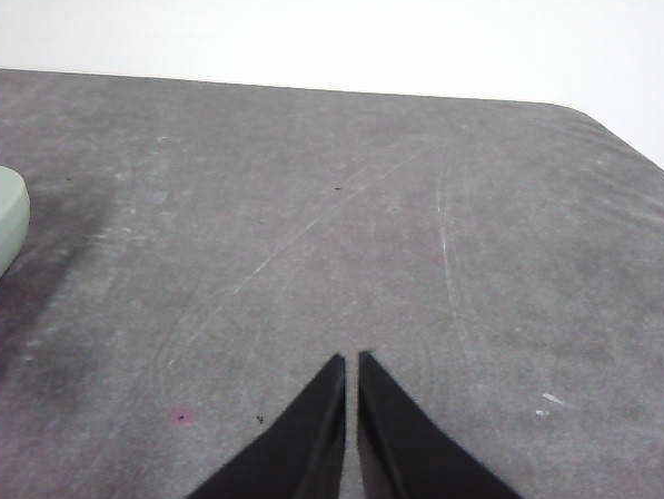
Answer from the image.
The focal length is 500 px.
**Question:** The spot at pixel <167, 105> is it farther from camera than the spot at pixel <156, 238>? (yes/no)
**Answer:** Yes

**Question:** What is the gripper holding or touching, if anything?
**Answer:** It doesn't appear to be holding anything.

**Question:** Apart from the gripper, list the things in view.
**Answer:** grey tabletop, part of a pale green rounded object

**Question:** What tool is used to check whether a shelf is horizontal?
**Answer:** a spirit level

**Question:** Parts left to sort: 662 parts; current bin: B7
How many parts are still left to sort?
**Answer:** 662 parts

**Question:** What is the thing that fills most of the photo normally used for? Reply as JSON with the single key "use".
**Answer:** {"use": "putting things on or working at"}

